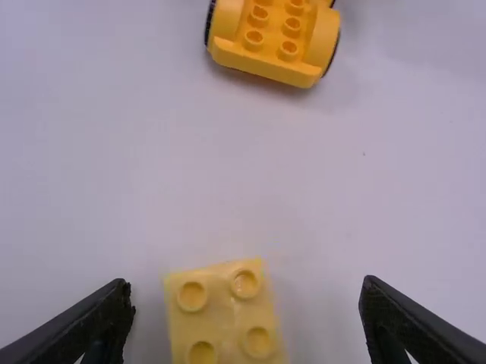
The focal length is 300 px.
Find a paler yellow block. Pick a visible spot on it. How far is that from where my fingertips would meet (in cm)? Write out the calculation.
Where the fingertips would meet: at (246, 294), depth ≈ 9.5 cm
Paler yellow block: at (223, 321), depth ≈ 8.8 cm
Forward = object depth - fingertip depth = 8.8 - 9.5 = -0.7 cm
Right of the fingertips ≈ -0.7 cm
Down from the fingertips ≈ 0.6 cm
Distance = √(forward² + right² + down²) = √((-0.7)² + (-0.7)² + 0.6²) = 1.2 cm
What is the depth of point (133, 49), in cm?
14.3
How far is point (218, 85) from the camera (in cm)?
14.5
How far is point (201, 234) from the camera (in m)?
0.115
